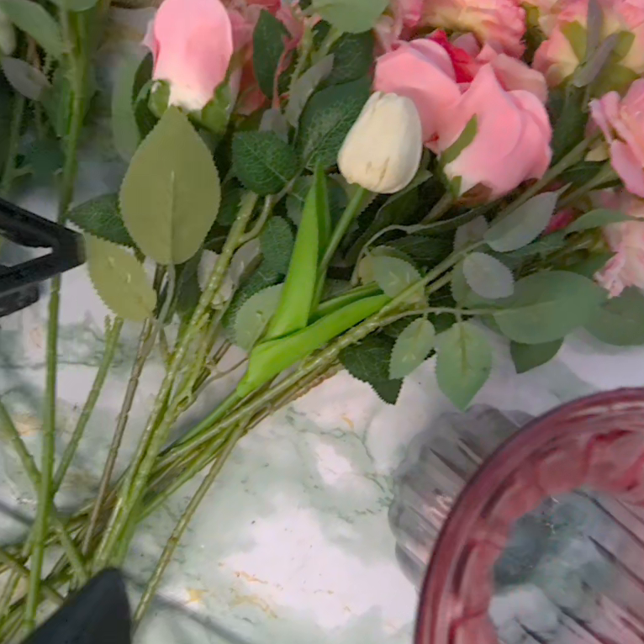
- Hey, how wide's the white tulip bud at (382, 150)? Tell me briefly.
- About 3.5 centimeters across.
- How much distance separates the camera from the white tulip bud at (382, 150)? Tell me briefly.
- Its depth is about 26.2 centimeters.
